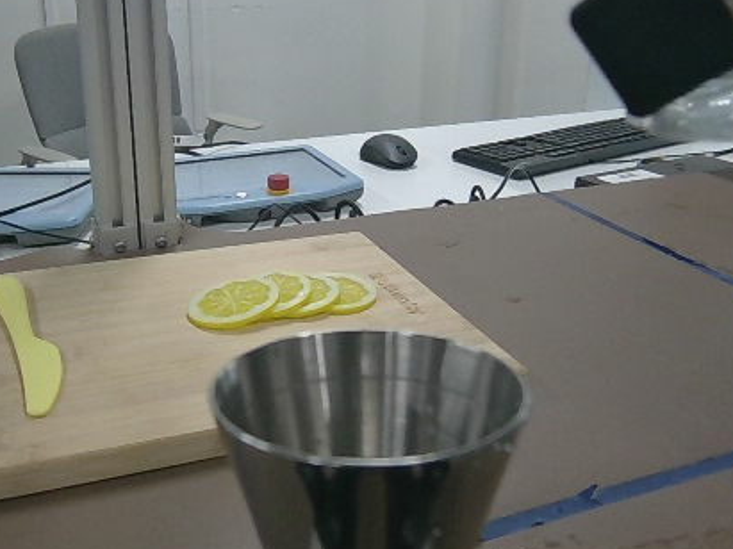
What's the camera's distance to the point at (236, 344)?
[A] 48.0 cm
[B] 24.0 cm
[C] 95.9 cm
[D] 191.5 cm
A
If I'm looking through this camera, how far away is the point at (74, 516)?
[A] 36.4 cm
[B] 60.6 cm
A
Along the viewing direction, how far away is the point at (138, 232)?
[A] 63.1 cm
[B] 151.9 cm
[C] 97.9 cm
A
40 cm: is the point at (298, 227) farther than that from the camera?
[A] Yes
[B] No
A
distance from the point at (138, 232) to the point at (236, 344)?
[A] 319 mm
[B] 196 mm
B
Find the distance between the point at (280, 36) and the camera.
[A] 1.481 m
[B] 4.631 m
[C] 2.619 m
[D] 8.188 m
C
